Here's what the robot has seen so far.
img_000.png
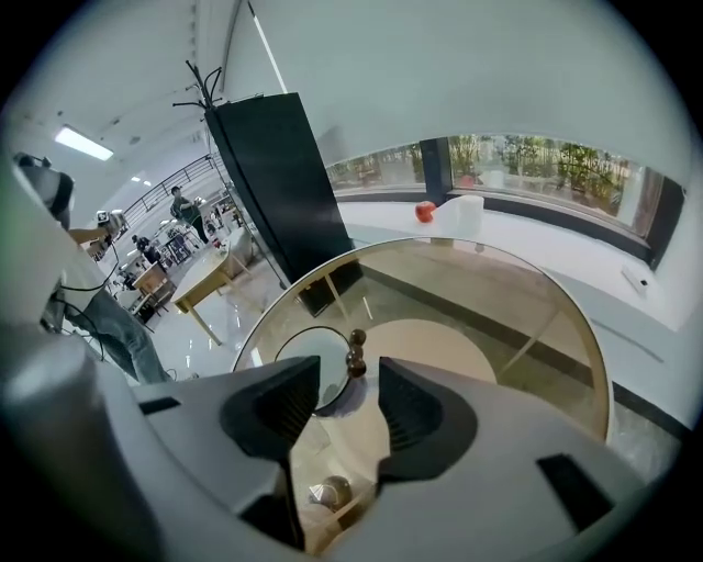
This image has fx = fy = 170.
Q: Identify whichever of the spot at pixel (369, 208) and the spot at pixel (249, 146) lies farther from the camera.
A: The spot at pixel (369, 208)
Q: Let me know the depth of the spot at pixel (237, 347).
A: About 1001 millimeters
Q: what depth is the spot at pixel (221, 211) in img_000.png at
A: About 3202 millimeters
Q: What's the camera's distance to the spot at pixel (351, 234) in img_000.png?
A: About 917 millimeters
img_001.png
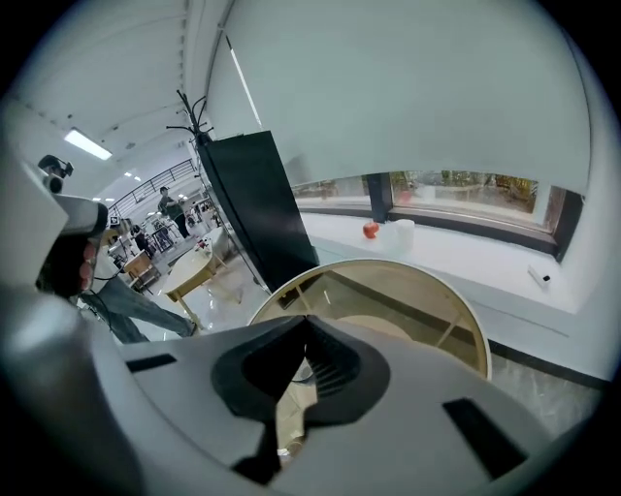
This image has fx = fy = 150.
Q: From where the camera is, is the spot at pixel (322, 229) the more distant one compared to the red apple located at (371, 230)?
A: Yes
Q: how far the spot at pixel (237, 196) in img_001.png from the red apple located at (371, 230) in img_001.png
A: About 689 millimeters
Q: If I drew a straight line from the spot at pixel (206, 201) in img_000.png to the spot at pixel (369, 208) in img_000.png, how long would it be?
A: About 4423 millimeters
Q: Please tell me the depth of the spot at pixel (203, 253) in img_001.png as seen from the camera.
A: About 1193 millimeters
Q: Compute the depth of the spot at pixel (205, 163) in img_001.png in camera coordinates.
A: About 555 millimeters
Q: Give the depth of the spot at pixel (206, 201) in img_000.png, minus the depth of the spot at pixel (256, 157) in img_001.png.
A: 2386 millimeters
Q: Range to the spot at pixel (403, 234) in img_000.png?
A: About 611 millimeters
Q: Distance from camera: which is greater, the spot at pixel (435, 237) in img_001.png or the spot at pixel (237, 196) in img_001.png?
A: The spot at pixel (237, 196) in img_001.png
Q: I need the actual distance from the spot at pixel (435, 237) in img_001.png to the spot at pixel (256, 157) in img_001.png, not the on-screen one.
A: About 965 millimeters
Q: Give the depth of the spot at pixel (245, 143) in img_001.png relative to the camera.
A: About 631 millimeters
